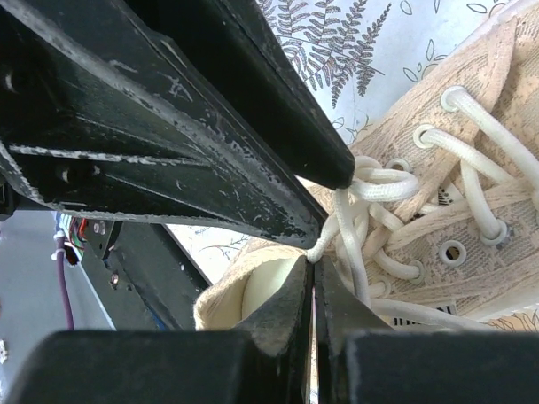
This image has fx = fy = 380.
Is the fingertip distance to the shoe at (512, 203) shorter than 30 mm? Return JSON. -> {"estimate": false}
